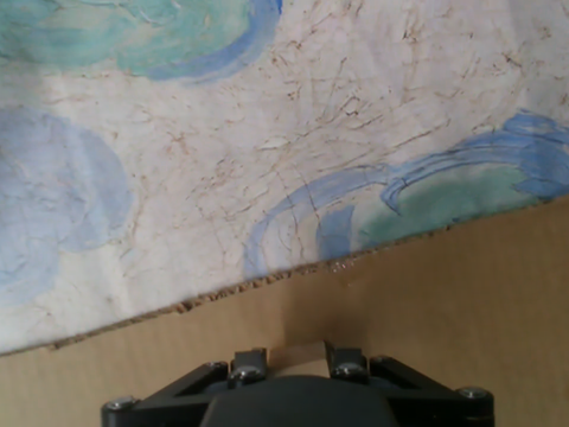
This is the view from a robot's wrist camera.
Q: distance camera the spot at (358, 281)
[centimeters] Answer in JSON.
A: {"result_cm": 28.2}
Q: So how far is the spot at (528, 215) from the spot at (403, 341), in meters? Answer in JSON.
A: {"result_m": 0.094}
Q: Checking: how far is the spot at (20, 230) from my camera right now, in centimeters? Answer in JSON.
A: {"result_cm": 28.2}
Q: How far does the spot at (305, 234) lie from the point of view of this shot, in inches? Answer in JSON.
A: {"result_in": 11.2}
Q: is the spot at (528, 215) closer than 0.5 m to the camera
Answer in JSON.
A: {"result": true}
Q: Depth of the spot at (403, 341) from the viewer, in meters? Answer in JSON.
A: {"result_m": 0.285}
